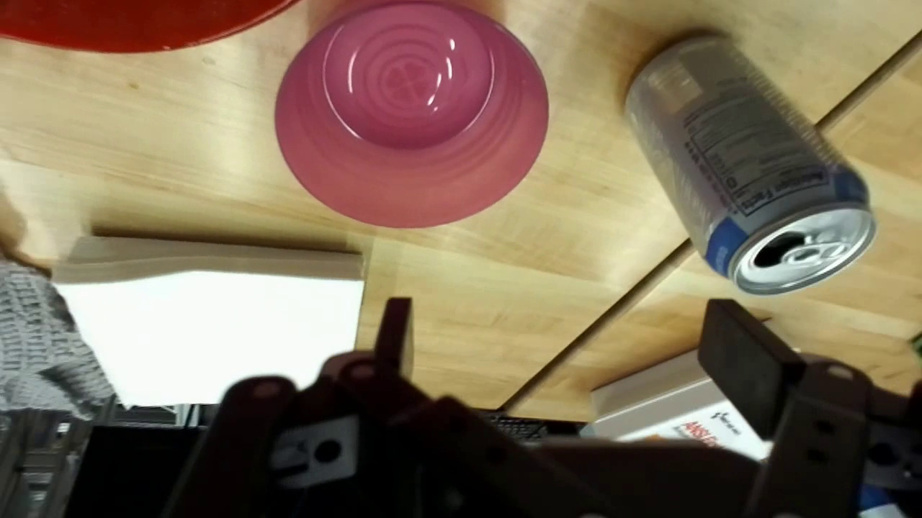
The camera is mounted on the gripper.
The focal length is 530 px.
From where this photo was taken, how far away is the red plate (centimetres)?
19.9
I need the width of the opened silver-and-blue can. Answer in centimetres.
6.5
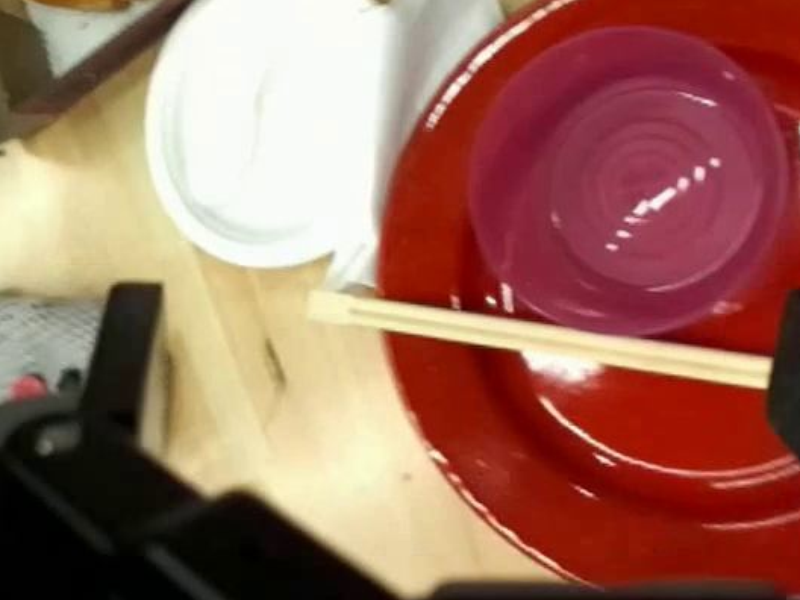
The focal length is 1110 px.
From where this photo was taken, how far away is the napkin (centimetres)?
50.6
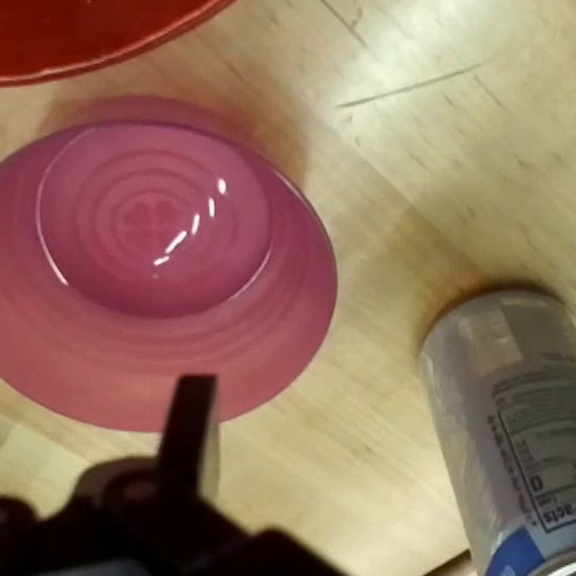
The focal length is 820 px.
From where this photo was taken, how far away is the pink translucent bowl (centimetres)?
29.8
